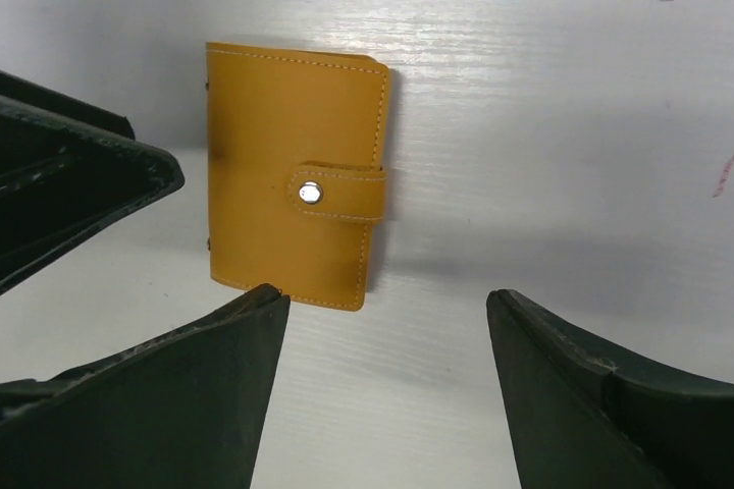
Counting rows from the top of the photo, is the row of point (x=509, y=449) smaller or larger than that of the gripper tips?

Larger

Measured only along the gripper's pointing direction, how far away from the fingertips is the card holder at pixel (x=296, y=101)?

Roughly 7.1 cm

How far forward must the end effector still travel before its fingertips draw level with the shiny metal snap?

Roughly 4.7 cm

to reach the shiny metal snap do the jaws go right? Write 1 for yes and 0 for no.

0

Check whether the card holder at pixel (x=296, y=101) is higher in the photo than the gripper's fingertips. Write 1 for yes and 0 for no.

1

